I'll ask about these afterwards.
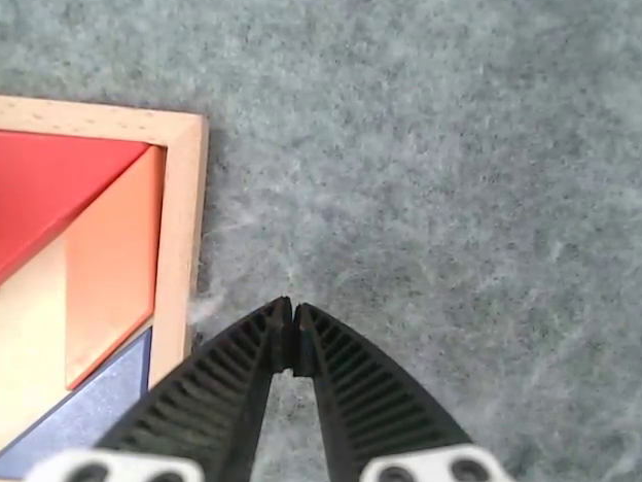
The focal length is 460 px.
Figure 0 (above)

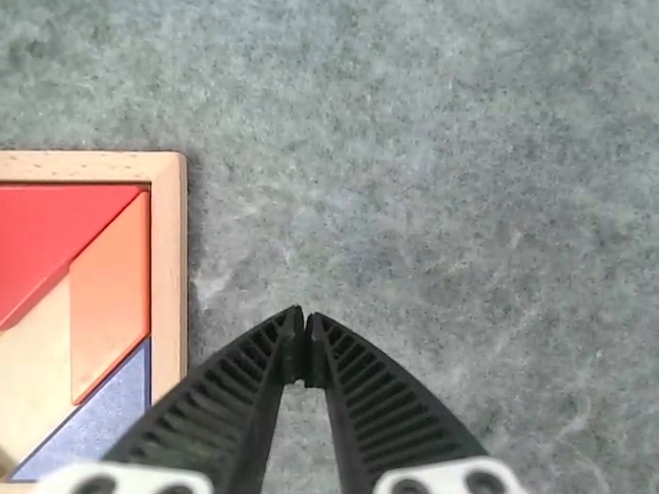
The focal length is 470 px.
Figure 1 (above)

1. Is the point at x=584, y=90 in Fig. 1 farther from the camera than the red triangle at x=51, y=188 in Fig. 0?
Yep.
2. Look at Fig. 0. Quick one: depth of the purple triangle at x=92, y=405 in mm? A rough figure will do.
136 millimeters.
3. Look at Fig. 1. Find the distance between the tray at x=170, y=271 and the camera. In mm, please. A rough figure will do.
162 millimeters.
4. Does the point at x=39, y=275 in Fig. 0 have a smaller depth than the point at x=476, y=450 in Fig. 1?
Nope.
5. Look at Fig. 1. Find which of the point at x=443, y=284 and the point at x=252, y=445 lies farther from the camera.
The point at x=443, y=284.
